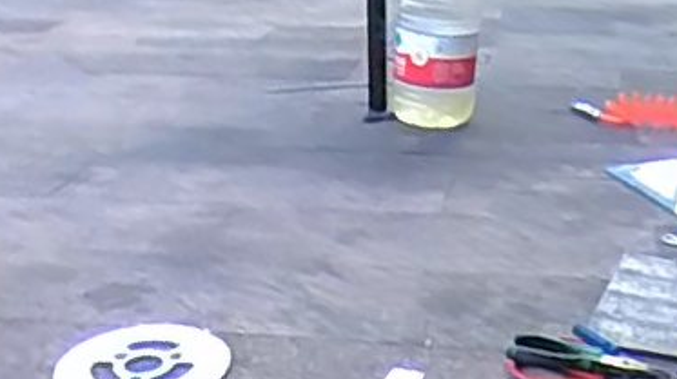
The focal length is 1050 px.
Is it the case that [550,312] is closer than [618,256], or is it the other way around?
[550,312]

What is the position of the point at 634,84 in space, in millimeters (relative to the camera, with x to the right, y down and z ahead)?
(577, -205, 2017)

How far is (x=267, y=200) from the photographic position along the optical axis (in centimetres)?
147.4

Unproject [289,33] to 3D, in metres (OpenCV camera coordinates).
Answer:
(-0.110, -0.354, 2.395)

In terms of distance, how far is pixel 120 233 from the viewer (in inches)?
54.12

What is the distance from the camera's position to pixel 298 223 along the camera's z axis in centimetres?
139.3

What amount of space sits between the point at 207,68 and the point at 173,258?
1.075 m

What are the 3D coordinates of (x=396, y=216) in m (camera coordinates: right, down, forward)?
(0.078, 0.037, 1.411)

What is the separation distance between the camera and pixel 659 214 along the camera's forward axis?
4.640 ft

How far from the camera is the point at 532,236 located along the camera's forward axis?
1.336 meters

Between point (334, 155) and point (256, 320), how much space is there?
567 millimetres

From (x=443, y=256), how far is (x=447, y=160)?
0.381 m

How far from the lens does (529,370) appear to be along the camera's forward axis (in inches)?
40.09

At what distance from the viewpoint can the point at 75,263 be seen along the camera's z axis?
1308 millimetres

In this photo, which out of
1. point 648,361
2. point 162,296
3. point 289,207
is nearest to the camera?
point 648,361

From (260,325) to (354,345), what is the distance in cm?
11.0

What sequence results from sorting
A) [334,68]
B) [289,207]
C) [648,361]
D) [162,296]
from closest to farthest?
[648,361] < [162,296] < [289,207] < [334,68]

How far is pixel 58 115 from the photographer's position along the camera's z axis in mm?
1915

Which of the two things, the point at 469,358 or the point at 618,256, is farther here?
the point at 618,256

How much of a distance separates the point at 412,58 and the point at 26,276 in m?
0.713

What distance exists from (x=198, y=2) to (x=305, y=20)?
43.4 centimetres

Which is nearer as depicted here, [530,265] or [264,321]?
[264,321]

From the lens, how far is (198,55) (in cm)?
241.7
